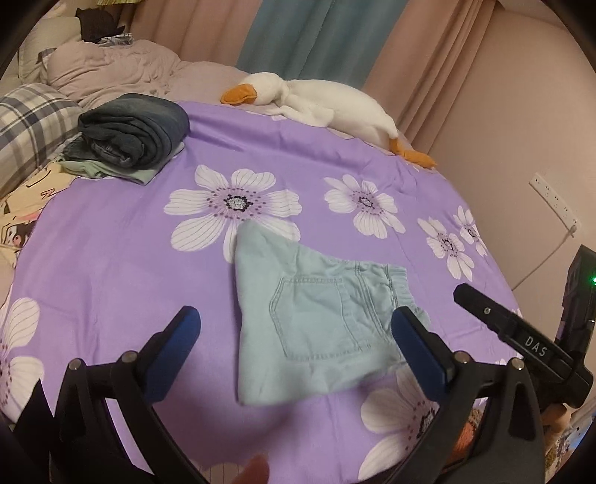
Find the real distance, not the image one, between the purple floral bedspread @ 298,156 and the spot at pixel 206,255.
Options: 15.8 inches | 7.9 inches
15.8 inches
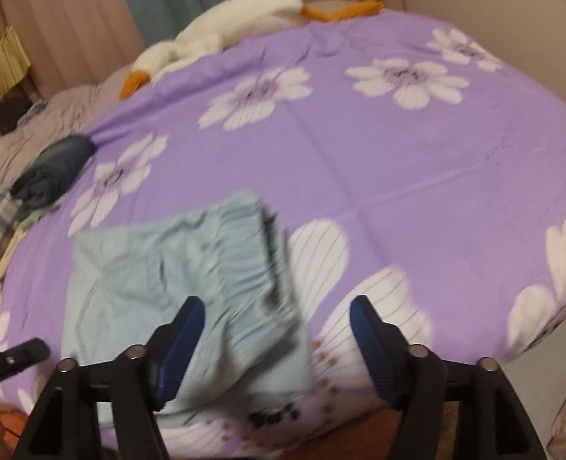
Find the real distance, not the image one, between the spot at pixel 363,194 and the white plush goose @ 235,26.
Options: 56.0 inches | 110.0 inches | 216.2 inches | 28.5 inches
28.5 inches
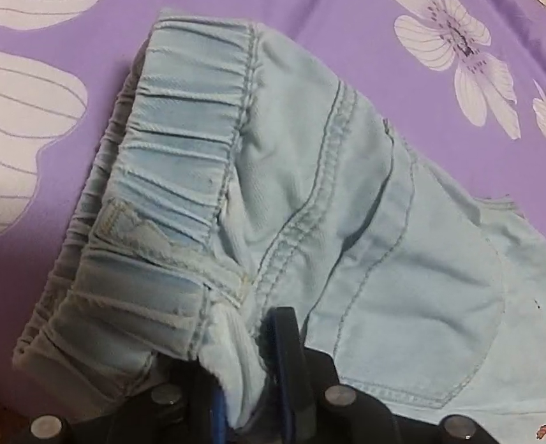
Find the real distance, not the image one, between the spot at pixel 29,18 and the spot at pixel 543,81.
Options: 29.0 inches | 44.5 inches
29.0 inches
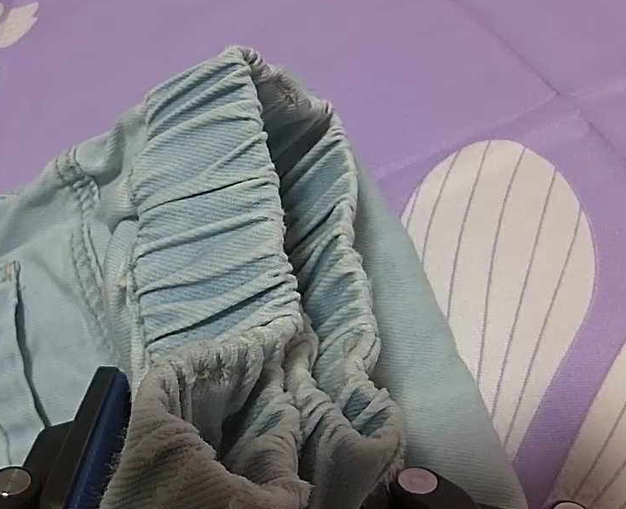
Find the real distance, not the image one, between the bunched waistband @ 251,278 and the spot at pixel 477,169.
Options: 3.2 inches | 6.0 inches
3.2 inches
